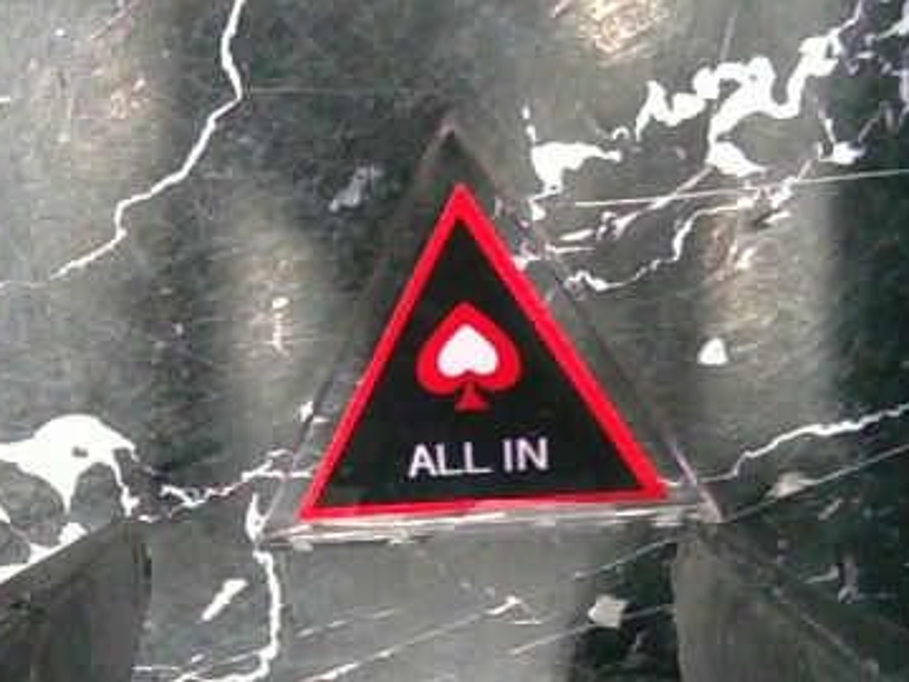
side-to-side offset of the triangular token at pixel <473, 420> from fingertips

1.0 centimeters to the right

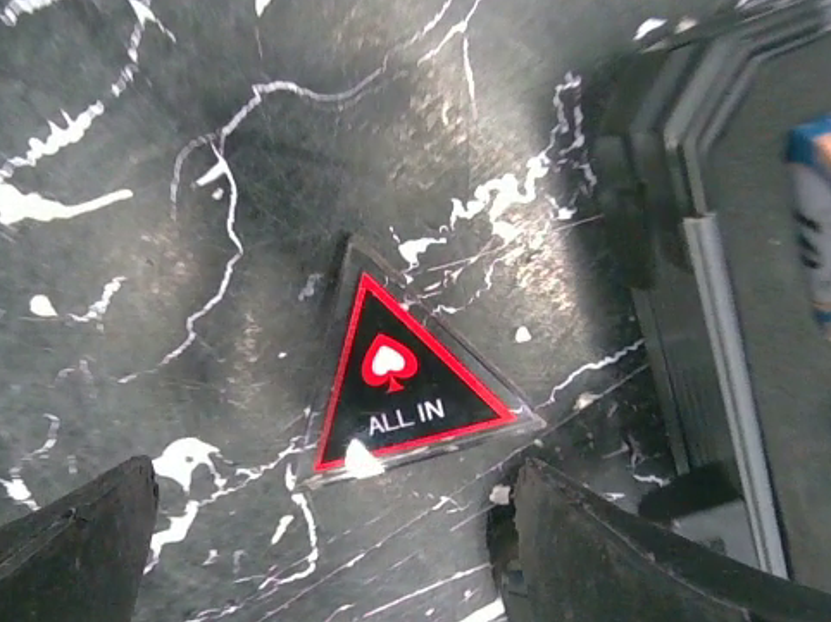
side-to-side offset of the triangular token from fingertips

2.0 centimeters to the right

